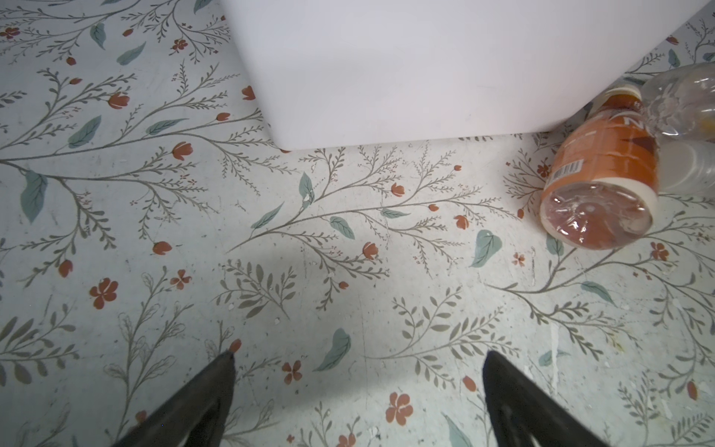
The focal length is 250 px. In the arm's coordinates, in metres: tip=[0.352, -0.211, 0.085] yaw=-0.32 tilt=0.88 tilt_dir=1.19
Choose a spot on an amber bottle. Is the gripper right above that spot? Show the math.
Amber bottle: pixel (603, 174)
Where the gripper would land: (346, 357)
Error right in the picture ≈ 0.154 m
Error up in the picture ≈ 0.095 m
Picture right, in the arm's axes = (cos(yaw), sin(yaw)) = (cos(-0.32), sin(-0.32)) = (0.949, -0.315)
Picture up, in the arm's axes = (-sin(yaw), cos(yaw)) = (0.315, 0.949)
Move = error right × picture right + error up × picture up = 0.154 × (0.949, -0.315) + 0.095 × (0.315, 0.949) = (0.176, 0.042) m
Target = tip + move = (0.352, -0.211) + (0.176, 0.042) = (0.528, -0.169) m
Length of the move = √(0.176² + 0.042²) = 0.181 m
Lined up (within 0.02 m)? 0.181 ≥ 0.02, so no
